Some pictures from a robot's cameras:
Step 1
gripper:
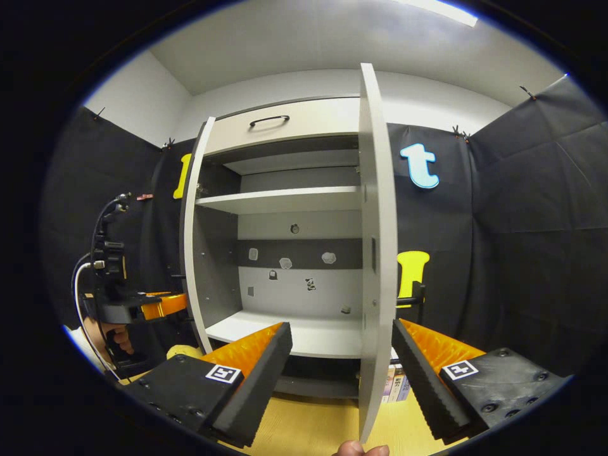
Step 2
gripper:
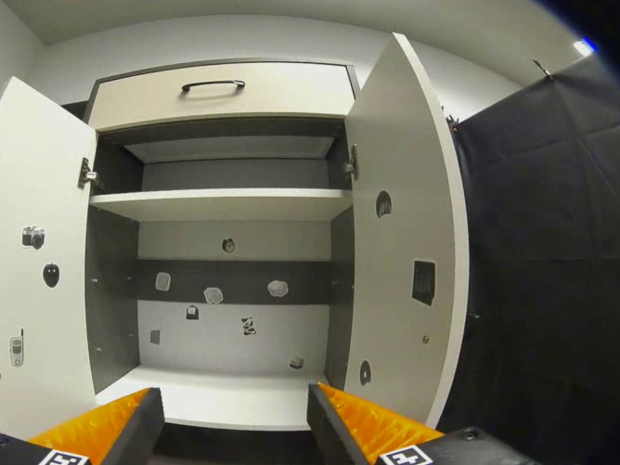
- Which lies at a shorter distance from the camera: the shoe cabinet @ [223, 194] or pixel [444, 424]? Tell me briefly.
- That would be the shoe cabinet @ [223, 194].
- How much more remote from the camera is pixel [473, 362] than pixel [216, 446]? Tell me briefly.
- 37.9 cm.
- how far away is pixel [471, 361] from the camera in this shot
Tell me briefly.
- That's 87.2 cm.
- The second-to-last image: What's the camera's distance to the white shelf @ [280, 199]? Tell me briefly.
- 52.1 cm or so.
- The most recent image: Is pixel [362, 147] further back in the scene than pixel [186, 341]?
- no
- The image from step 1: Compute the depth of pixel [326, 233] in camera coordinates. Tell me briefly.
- Around 71.6 cm.
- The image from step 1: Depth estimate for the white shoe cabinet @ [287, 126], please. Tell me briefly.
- The white shoe cabinet @ [287, 126] sits about 45.4 cm away.
